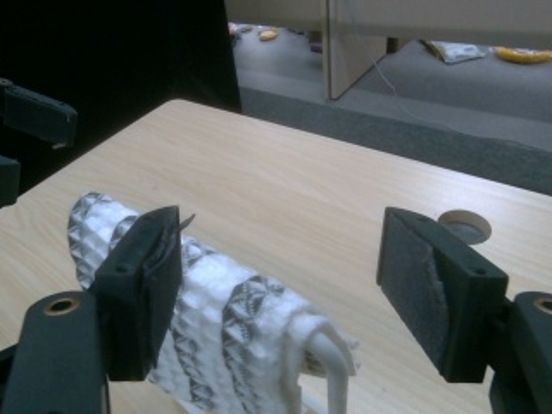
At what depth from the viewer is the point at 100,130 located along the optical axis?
4.230 ft

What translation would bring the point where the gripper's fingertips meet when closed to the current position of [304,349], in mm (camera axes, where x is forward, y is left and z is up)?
(16, -10, -42)

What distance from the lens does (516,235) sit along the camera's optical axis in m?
0.385

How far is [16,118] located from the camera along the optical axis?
0.205 meters

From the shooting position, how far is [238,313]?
0.133 m

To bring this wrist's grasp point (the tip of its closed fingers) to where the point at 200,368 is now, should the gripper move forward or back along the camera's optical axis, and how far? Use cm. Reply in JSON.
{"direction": "forward", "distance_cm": 6.4}

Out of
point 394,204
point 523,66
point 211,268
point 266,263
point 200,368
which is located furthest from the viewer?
point 523,66

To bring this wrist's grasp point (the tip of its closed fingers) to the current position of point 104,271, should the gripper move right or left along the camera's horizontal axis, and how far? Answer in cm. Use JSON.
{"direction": "left", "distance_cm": 3.1}

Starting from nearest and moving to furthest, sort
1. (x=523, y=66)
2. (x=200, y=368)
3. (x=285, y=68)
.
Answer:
1. (x=200, y=368)
2. (x=523, y=66)
3. (x=285, y=68)

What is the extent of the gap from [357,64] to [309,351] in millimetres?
1923

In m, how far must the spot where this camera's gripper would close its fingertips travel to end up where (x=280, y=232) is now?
0.311

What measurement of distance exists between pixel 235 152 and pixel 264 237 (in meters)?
0.177

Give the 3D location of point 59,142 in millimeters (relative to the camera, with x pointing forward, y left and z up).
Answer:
(217, 131, 39)

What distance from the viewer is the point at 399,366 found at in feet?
1.000

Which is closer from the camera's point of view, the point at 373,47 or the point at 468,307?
the point at 468,307

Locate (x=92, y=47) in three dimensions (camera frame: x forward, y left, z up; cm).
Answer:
(118.4, 60.5, 52.7)

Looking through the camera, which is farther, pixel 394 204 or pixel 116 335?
pixel 394 204

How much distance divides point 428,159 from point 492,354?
1492mm

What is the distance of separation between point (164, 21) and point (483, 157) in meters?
1.283

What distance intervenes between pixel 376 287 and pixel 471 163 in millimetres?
1218

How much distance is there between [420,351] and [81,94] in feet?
4.134

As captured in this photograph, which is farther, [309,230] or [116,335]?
[309,230]

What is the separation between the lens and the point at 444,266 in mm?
76

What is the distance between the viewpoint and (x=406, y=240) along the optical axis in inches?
3.48

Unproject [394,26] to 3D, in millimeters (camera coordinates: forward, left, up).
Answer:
(1494, -456, 703)

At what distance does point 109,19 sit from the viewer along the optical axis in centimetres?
121.0

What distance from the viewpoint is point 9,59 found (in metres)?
0.975
